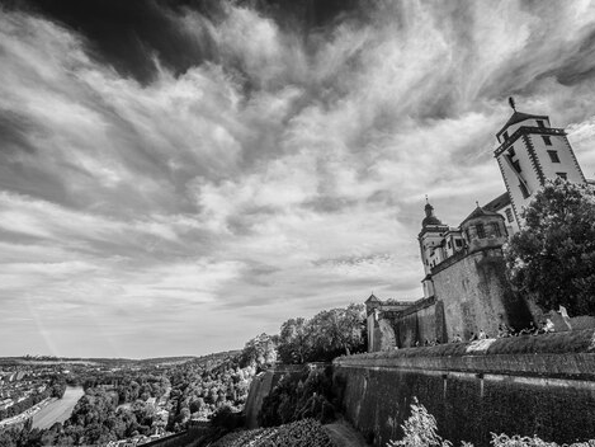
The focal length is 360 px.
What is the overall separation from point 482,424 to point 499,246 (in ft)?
57.8

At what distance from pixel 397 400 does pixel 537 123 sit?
90.4 ft

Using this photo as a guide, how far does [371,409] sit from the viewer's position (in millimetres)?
21059

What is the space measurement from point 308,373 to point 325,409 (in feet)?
36.7

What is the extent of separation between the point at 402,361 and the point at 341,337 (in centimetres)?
3423

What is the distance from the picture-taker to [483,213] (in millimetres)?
28769

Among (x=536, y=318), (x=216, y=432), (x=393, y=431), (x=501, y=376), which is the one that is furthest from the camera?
(x=216, y=432)

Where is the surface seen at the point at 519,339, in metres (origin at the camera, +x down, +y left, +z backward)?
(3.22, -6.18, -9.63)

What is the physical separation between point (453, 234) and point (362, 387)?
21.7 meters

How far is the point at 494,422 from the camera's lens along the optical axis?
31.9ft

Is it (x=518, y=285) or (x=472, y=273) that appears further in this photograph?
(x=472, y=273)

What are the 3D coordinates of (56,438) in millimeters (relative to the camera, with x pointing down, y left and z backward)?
(44176, 49084, -77246)

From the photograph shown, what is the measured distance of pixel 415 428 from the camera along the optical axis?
699cm

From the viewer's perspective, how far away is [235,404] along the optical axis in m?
67.8

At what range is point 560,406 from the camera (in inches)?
296

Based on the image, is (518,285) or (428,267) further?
(428,267)

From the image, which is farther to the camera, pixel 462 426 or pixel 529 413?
pixel 462 426

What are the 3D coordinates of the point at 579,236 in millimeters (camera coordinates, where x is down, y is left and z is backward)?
(632, -13282, -16159)

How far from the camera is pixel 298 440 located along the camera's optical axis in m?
23.4

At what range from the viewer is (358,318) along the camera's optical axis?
5175 centimetres

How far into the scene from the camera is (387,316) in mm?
41107

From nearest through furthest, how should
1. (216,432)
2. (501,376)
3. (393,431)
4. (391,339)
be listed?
(501,376), (393,431), (391,339), (216,432)

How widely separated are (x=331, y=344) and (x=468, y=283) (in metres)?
29.8
